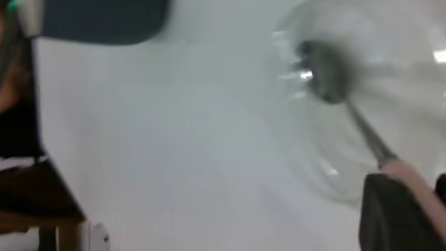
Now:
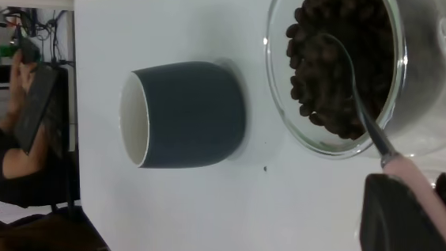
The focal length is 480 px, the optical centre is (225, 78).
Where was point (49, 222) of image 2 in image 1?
[24, 172]
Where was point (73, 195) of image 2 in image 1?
hidden
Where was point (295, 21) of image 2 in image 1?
out of view
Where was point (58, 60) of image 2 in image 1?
hidden
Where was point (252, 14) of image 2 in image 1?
out of view
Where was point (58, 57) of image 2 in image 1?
out of view
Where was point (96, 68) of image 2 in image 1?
out of view
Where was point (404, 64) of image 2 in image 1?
out of view
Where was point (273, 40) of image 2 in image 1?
out of view
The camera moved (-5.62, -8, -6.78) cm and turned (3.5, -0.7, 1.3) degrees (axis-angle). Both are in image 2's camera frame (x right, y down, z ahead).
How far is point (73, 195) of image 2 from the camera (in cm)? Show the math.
Match in image 1: hidden, so can't triangulate
Depth by eye ~ 194.5 cm
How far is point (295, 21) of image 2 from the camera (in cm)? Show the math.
Match in image 1: out of view, so can't triangulate
Depth by eye ~ 23.2 cm
